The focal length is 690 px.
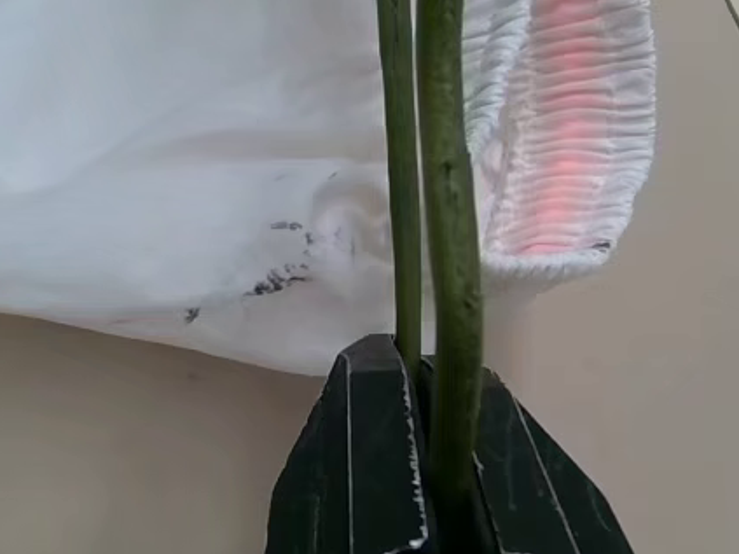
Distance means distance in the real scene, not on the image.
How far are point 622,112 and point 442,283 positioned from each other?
80 mm

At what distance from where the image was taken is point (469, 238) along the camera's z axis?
0.202 feet

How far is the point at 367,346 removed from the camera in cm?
8.4

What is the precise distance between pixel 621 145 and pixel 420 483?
8.5 cm

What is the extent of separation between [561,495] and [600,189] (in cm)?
7.2

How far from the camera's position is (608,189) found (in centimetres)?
12.1

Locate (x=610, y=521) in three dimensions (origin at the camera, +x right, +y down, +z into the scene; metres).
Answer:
(0.021, 0.022, 0.061)

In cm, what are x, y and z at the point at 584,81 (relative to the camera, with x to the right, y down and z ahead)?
(3.9, -3.5, 12.7)

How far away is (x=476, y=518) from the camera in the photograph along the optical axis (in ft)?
0.200

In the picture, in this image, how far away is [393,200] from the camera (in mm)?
88

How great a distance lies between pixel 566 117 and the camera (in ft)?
0.417

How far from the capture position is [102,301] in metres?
0.131

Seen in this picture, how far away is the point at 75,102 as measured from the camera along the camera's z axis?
0.171 metres

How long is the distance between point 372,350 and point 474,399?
0.067 feet

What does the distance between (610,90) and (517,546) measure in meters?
0.094

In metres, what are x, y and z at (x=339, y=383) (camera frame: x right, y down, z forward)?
(-0.003, 0.011, 0.074)

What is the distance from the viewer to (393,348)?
8.3 centimetres

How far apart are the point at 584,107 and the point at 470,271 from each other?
0.255 ft
